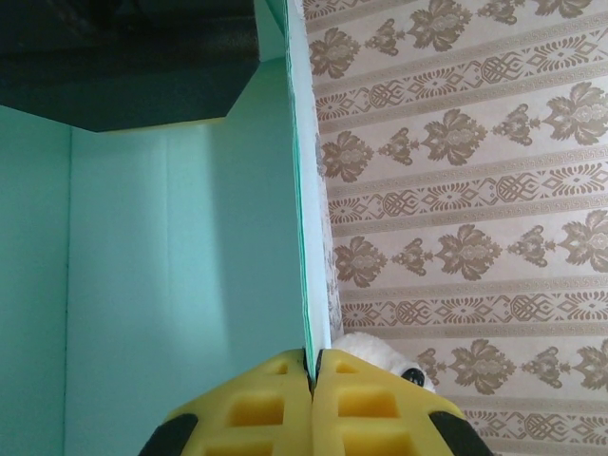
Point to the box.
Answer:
(190, 266)

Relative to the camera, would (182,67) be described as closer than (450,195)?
Yes

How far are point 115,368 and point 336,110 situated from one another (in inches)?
16.50

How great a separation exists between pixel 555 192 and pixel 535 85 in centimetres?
12.5

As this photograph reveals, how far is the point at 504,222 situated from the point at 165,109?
1.441ft

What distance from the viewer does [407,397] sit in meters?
0.067

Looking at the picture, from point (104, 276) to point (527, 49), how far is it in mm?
486

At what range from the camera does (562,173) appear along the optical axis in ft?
1.362

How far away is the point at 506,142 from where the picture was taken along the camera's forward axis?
43.3 cm

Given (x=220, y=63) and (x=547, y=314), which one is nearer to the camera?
(x=220, y=63)

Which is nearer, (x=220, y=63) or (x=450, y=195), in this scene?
(x=220, y=63)

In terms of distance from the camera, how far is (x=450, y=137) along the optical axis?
45.3 cm

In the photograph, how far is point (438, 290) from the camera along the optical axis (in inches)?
18.32

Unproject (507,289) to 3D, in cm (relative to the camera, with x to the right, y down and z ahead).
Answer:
(24.0, 7.3, 43.9)

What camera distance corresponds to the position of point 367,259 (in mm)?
494

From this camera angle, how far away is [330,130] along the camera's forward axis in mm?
504

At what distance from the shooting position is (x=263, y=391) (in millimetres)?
70

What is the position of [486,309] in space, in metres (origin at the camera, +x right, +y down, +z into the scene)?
(0.219, 0.099, 0.447)
